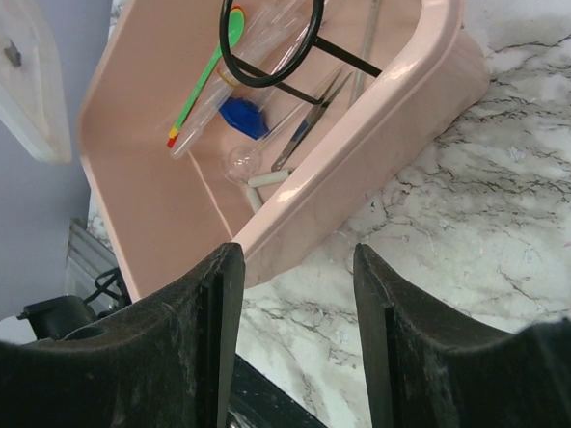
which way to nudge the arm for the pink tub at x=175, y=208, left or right left
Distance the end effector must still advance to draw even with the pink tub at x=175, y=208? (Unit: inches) roughly 5.9 inches
